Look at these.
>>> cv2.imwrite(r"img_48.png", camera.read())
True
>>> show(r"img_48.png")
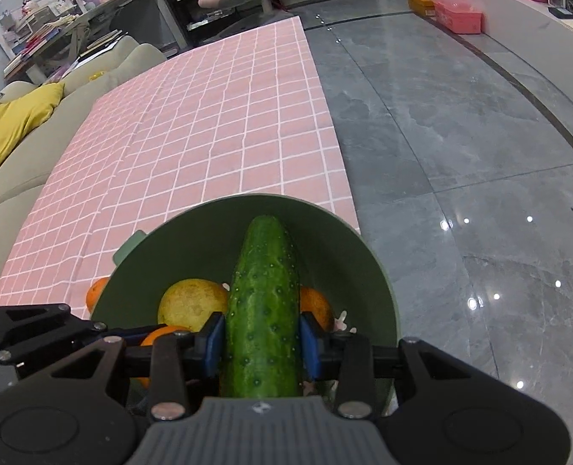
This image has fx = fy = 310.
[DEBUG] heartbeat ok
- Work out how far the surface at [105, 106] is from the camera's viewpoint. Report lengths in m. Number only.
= 0.741
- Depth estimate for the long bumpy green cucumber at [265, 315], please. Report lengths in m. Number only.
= 0.122
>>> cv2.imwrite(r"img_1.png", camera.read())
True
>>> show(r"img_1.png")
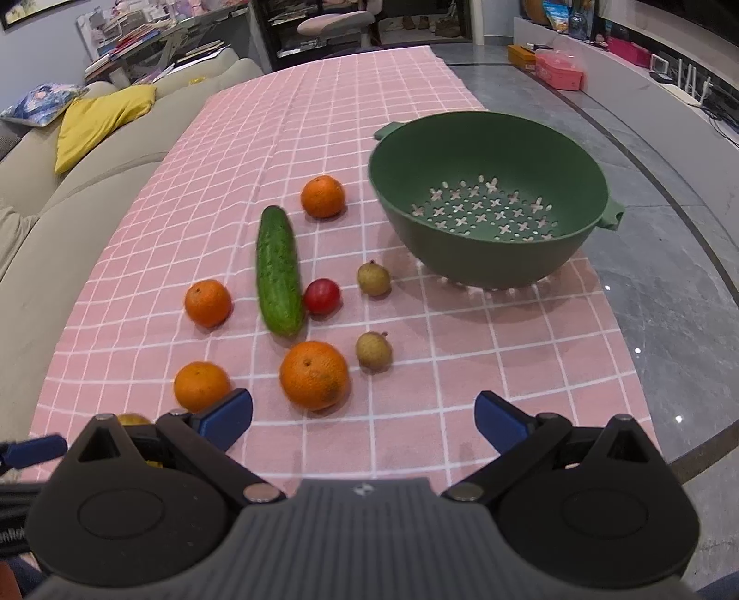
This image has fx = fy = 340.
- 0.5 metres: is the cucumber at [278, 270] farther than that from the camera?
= nope
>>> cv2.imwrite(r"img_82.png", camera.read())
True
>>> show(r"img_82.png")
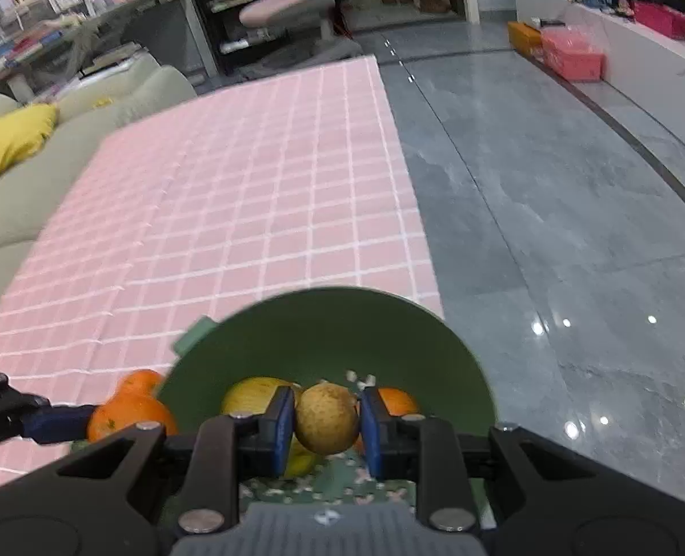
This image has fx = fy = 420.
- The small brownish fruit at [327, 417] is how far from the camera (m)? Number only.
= 0.129
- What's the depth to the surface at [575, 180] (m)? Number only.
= 1.064
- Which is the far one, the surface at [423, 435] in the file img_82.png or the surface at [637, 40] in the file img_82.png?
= surface at [637, 40] in the file img_82.png
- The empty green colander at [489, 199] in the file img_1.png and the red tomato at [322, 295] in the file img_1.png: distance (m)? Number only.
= 0.204
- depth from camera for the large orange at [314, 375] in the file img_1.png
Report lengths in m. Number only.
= 0.216
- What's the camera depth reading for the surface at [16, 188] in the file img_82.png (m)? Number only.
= 0.835
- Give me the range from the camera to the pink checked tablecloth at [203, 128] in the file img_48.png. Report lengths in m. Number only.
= 0.456
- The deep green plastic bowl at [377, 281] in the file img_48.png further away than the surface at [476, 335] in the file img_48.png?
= nope
